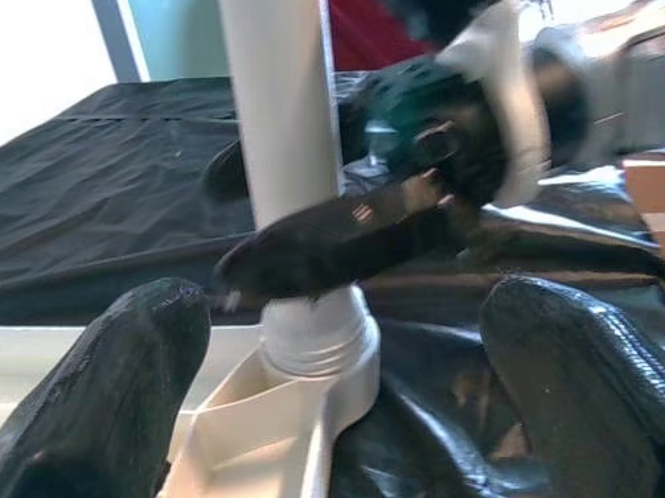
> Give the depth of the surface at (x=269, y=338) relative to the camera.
8.8 inches
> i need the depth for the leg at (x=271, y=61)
6.7 inches
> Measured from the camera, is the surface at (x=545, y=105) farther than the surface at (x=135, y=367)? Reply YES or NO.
YES
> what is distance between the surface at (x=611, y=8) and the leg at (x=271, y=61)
4.9 inches
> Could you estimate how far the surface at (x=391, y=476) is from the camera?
8.1 inches
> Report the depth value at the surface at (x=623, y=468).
2.6 inches
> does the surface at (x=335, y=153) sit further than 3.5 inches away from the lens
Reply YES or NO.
YES
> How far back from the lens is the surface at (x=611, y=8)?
7.7 inches
